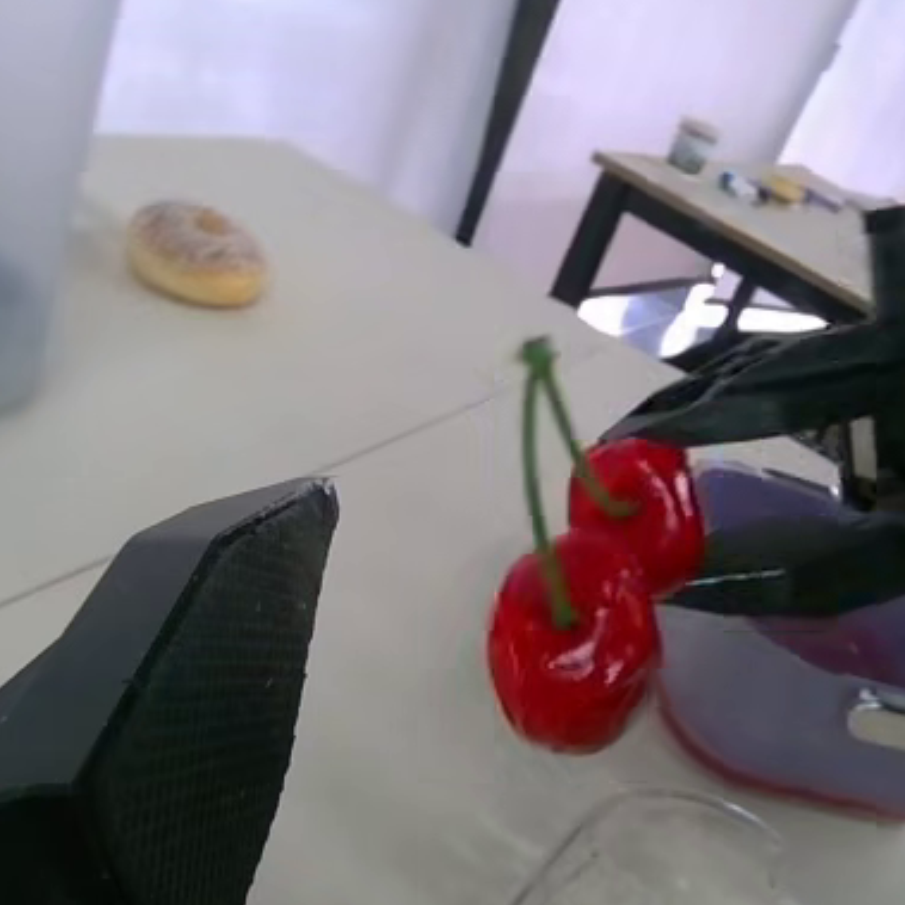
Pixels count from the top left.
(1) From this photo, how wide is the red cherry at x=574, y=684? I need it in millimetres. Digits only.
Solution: 24
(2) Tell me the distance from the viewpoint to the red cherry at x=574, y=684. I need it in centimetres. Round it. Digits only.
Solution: 13
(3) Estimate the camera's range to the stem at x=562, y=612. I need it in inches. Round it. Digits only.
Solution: 5
